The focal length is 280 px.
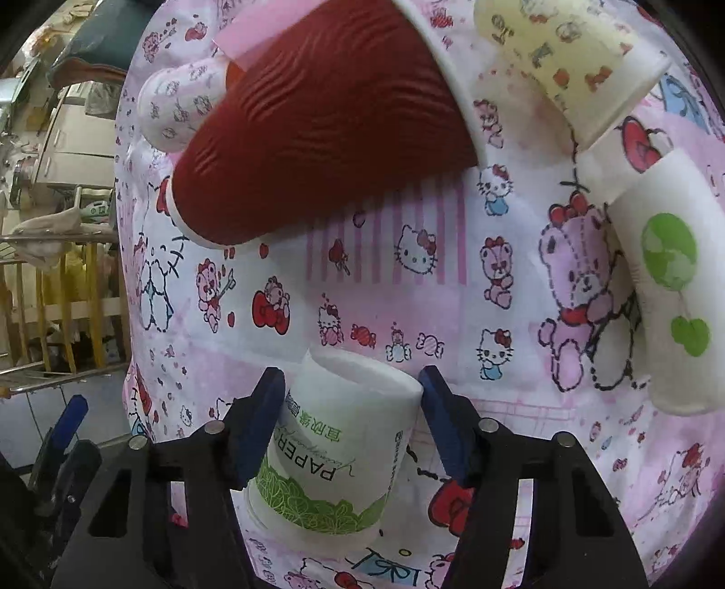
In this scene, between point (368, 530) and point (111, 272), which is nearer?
point (368, 530)

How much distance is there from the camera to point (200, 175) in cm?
8.8

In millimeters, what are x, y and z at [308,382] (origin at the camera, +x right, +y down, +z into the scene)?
(-15, 30, 98)

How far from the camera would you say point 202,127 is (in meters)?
0.084

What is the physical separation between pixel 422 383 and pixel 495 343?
1.43 inches

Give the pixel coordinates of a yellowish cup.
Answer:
(567, 59)

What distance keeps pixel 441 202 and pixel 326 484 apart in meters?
0.120

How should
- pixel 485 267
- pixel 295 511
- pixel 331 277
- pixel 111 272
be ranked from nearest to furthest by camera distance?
pixel 295 511, pixel 485 267, pixel 331 277, pixel 111 272

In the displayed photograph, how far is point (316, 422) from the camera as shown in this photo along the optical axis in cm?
8.8

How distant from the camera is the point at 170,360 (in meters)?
0.205

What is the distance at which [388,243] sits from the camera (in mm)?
124

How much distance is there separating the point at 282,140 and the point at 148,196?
0.735 feet

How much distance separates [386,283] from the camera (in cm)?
12.7

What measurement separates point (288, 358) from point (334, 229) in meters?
0.077

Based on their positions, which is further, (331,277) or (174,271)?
(174,271)

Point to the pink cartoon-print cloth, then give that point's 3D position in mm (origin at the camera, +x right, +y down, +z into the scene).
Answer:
(385, 290), at (16, -5, 128)

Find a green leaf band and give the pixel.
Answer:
(323, 515)

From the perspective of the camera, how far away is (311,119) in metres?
0.062

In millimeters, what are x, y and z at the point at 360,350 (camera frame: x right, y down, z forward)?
(5, 25, 137)

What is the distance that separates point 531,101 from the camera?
8.5 cm
